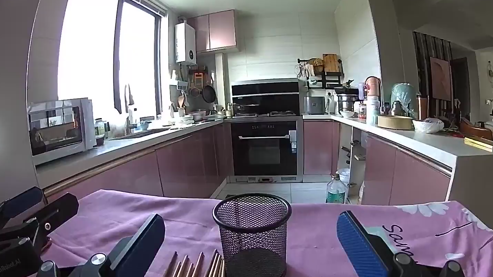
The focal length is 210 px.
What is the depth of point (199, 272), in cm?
25.1
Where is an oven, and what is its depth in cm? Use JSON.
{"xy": [268, 150], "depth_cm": 246.1}
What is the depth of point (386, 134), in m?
0.889
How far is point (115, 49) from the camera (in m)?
1.446
